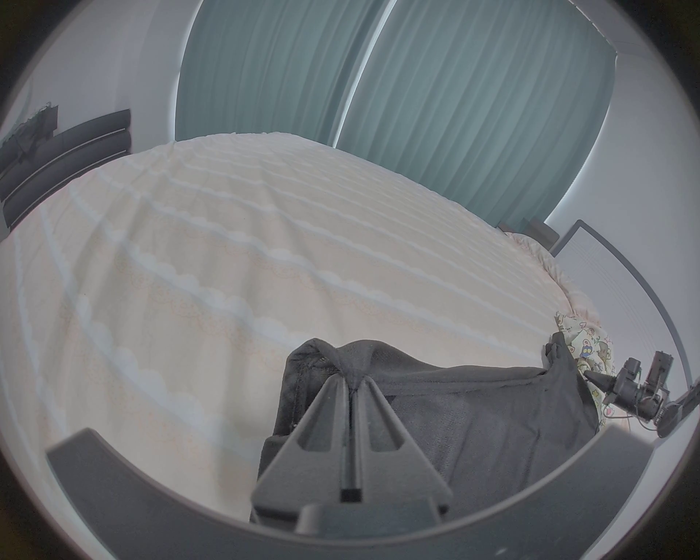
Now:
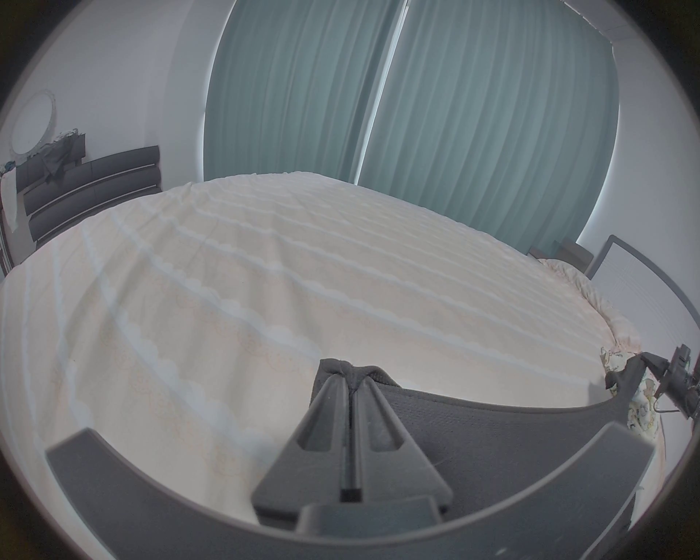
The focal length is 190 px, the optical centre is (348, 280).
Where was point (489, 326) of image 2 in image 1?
[448, 269]
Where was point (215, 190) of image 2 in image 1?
[199, 147]
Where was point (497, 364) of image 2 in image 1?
[453, 295]
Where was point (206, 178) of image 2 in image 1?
[177, 141]
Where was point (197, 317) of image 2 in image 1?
[208, 245]
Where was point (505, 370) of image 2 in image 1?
[460, 300]
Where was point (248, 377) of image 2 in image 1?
[258, 283]
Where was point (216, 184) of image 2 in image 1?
[198, 142]
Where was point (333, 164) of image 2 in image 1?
[312, 126]
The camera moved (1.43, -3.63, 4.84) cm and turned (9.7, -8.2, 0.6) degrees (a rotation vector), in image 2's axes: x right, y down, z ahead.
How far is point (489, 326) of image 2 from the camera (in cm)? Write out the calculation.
In image 1: (448, 269)
Lens distortion: too large to triangulate
Depth ≈ 22.2 cm
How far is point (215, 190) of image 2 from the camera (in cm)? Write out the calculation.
In image 1: (199, 147)
Lens distortion: too large to triangulate
Depth ≈ 41.7 cm
